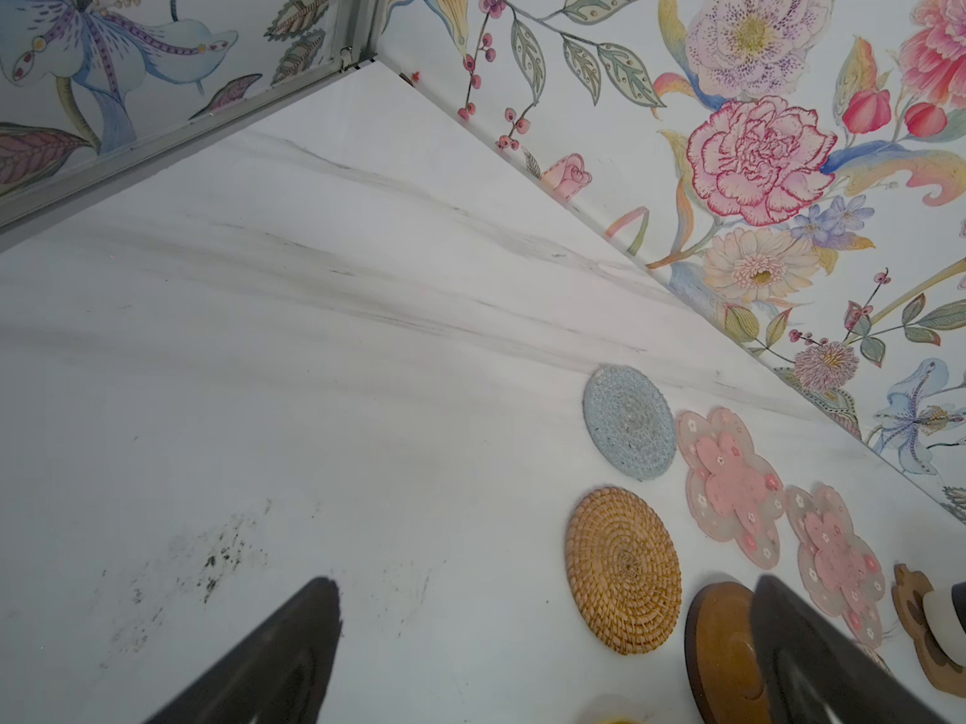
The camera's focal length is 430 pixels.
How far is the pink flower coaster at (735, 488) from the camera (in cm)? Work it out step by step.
True span: about 14.3 cm
Edges: (721, 408), (744, 552)
Span in the image = sqrt((744 - 721)^2 + (552 - 408)^2) = 146 px
Distance = focal length * true span / span in the image = 430 * 14.3 / 146 = 42.1 cm
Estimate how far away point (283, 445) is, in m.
0.244
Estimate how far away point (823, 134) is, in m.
0.450
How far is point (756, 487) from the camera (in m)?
0.449
